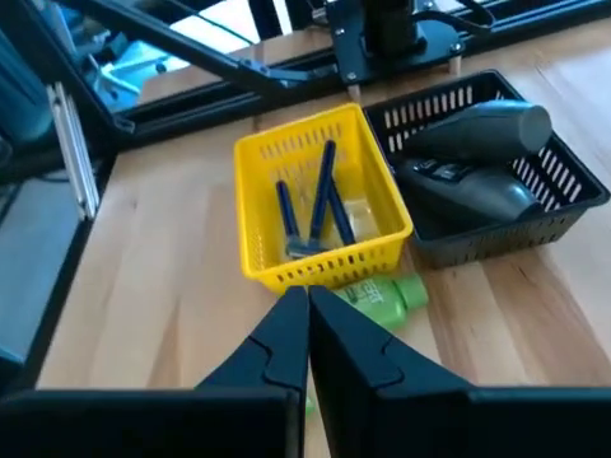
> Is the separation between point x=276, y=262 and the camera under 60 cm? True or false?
true
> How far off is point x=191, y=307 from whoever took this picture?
33.4 cm
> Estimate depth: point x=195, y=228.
39.4 cm
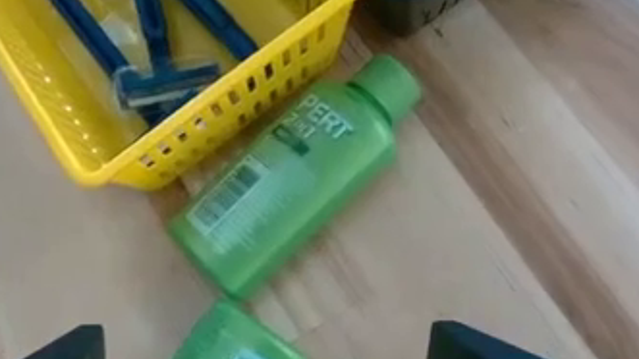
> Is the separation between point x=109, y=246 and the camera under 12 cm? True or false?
false
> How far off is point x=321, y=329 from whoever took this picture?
21.7 cm
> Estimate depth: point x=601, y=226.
22.2 cm
